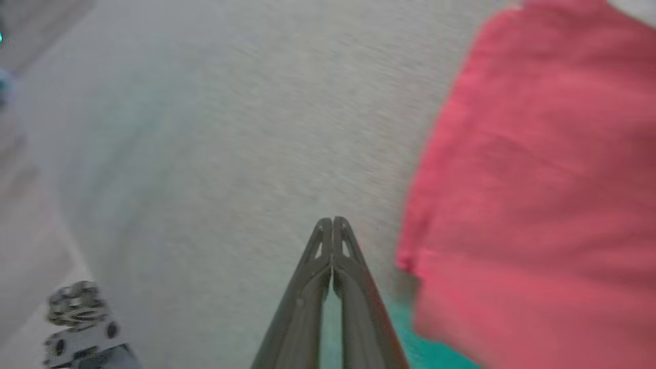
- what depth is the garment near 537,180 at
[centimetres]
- The camera is 8.2 centimetres from the garment near 537,180.
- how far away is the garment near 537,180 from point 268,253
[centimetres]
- roughly 12.3 centimetres
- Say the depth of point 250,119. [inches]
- Its depth is about 6.9 inches.
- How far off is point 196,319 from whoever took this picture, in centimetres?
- The camera is 14.2 centimetres from point 196,319.
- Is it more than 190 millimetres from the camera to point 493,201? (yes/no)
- No.
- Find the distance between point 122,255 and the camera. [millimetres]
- Depth: 172 millimetres.
